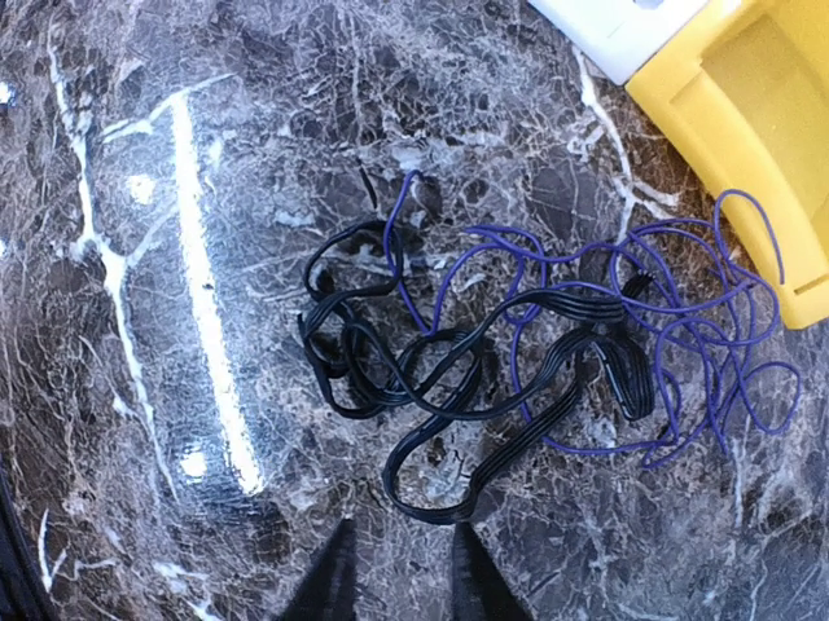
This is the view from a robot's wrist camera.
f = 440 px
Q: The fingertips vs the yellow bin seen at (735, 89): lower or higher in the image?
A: Lower.
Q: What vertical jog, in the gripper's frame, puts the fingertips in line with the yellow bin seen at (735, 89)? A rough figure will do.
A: 0.12 m up.
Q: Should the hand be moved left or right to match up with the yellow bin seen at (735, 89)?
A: Right.
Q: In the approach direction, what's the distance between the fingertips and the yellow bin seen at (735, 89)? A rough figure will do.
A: 0.13 m.
